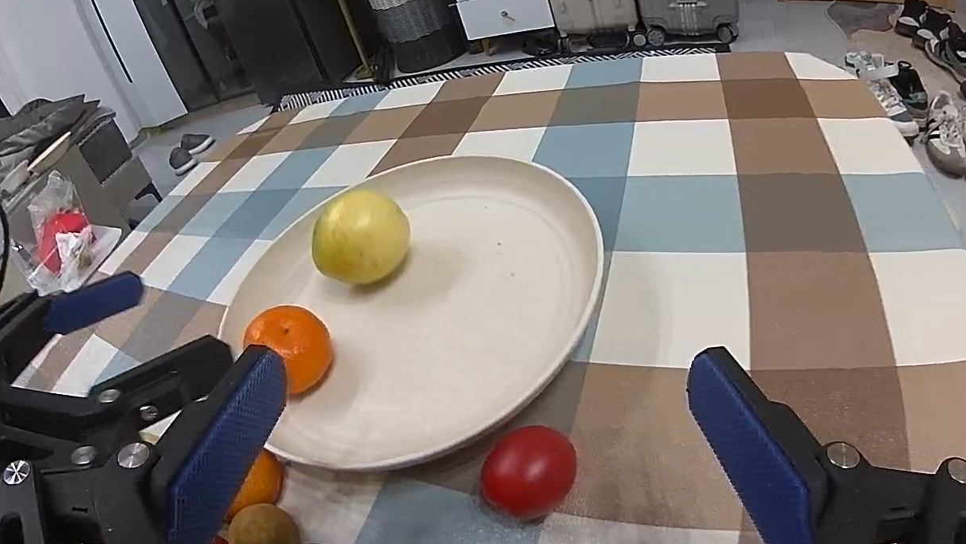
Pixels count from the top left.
Suppose the red tomato near [528, 472] and the big yellow-green fruit near [360, 238] swapped positions. From the camera's view, which side of the big yellow-green fruit near [360, 238] would the red tomato near [528, 472] sit on, right or left?
A) right
B) left

B) left

If the two objects were actually the same size, which would look smaller in the image, the red tomato near [528, 472] or the orange near [289, 332]?
A) the orange
B) the red tomato

A) the orange

If y grows downward from the top of the photo, does the big yellow-green fruit near [360, 238] have a smaller y than the orange near [289, 332]?
A) no
B) yes

B) yes

Which direction, right or left from the camera's perspective, does the orange near [289, 332] travel if someone pushes it directly away from the red tomato near [528, 472]?
A) left
B) right

A) left

Suppose you tipped the photo onto its side so its top edge faced right. Which of the red tomato near [528, 472] or the big yellow-green fruit near [360, 238] would sit nearer the left edge?
A) the big yellow-green fruit
B) the red tomato

B) the red tomato

If the orange near [289, 332] were pushed to the right in the image, would it end up nearer the photo's centre?
A) no
B) yes

B) yes

